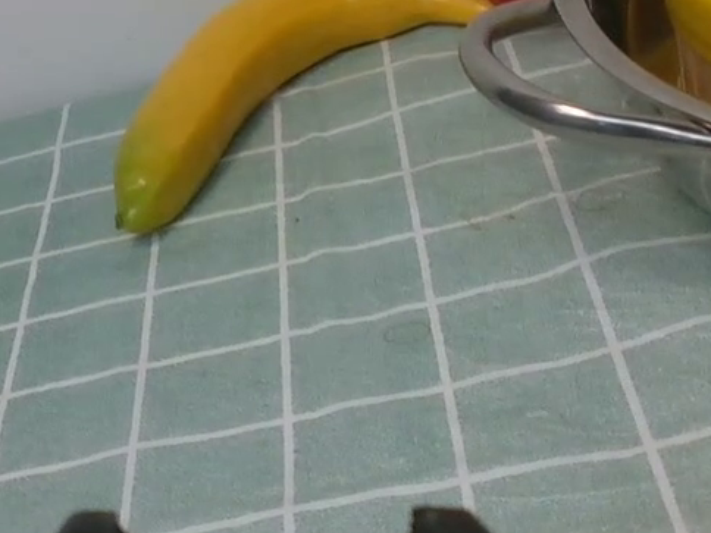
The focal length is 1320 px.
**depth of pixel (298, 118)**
Close to 0.537 m.

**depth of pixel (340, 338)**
Close to 0.413 m.

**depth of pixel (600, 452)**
Close to 0.350 m.

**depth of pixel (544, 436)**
Close to 0.358 m.

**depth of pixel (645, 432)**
Close to 0.352 m.

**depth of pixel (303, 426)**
Close to 0.383 m.

